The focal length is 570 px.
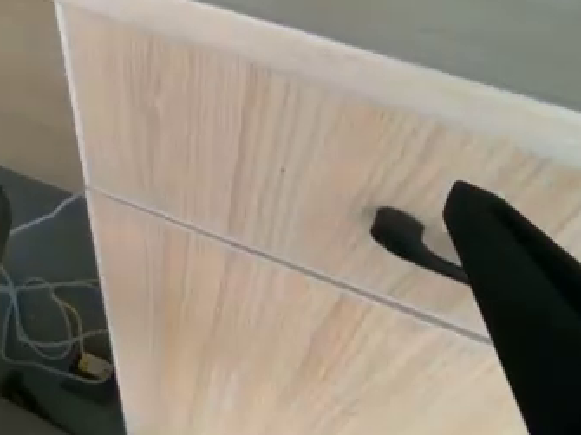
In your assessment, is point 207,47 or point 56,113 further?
point 56,113

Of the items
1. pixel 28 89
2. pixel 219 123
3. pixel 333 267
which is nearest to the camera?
pixel 219 123

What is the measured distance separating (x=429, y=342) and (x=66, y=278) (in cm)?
84.5

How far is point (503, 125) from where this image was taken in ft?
0.76

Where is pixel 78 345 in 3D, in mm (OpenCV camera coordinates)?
(-390, 238, 996)

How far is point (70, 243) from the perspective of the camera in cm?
108.6

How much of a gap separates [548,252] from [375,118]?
14.5 centimetres

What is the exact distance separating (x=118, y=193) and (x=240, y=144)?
11.3 centimetres

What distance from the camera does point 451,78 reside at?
0.22m

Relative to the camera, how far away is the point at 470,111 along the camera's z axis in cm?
23.0

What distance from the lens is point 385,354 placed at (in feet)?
1.41

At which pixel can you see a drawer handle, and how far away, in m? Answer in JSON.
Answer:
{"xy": [420, 243], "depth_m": 0.289}

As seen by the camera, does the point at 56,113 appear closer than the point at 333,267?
No

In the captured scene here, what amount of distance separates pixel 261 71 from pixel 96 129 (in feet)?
0.37

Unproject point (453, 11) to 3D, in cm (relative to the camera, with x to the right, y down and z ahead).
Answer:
(6.3, -8.2, 23.8)

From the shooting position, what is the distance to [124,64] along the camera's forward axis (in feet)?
0.84

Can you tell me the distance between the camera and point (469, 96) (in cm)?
22.3

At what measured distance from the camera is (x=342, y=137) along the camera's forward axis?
0.857 feet
